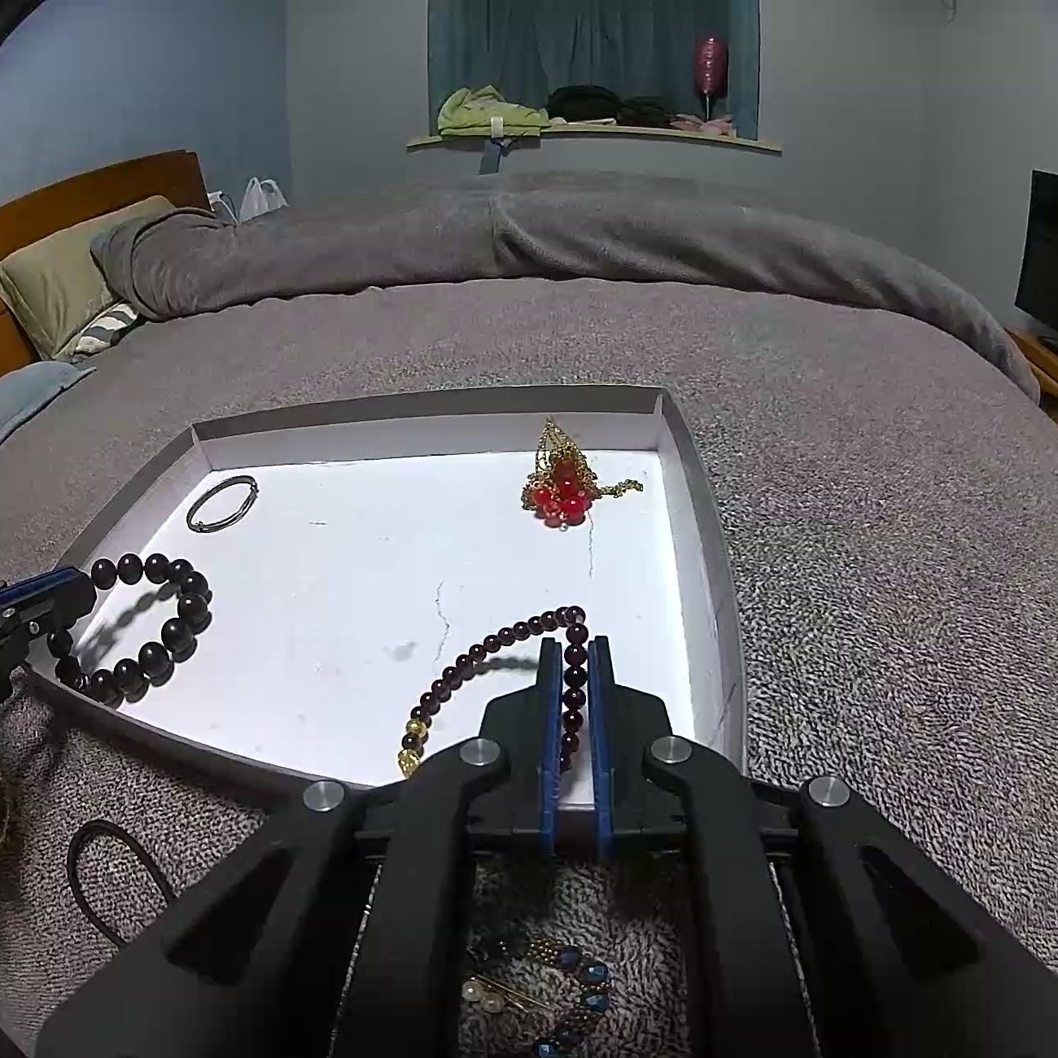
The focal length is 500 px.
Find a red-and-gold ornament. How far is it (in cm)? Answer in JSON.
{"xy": [560, 490], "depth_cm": 21.3}
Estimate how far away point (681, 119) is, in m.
1.771
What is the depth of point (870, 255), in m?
0.519
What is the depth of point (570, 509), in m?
0.209
